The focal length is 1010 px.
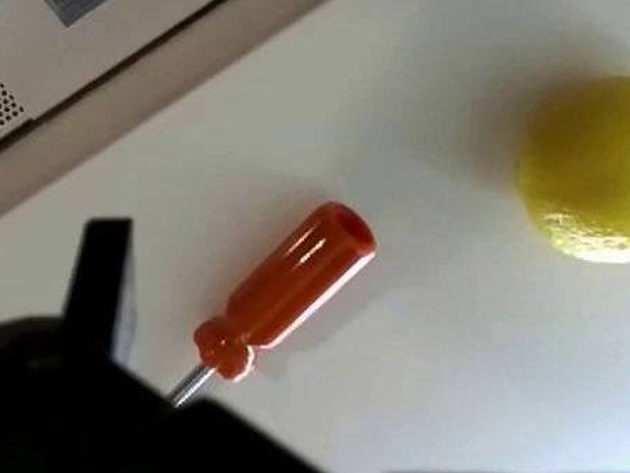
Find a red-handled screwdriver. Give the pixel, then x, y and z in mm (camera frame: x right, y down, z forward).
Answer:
(303, 273), at (-5, 14, 401)

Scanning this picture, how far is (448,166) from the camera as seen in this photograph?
16.34 inches

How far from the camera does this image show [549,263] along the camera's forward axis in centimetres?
43.9

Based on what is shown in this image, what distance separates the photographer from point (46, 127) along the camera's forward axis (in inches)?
21.64

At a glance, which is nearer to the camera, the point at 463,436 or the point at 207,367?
the point at 207,367

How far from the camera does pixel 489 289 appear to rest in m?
0.443

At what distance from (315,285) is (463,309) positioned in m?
0.079

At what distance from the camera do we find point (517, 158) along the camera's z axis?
16.36 inches

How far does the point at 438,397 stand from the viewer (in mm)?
465

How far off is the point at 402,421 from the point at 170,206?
0.147 meters

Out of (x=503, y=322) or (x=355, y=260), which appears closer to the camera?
(x=355, y=260)

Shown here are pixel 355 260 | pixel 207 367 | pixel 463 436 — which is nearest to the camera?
pixel 355 260

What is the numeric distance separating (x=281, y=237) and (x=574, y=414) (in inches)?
6.26

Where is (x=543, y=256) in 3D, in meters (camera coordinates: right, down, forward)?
(0.095, 0.008, 0.438)

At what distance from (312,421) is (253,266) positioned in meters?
0.083

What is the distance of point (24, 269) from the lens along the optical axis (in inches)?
16.44

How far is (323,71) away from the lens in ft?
1.286

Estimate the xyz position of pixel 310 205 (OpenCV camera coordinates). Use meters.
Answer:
(-0.002, -0.013, 0.417)
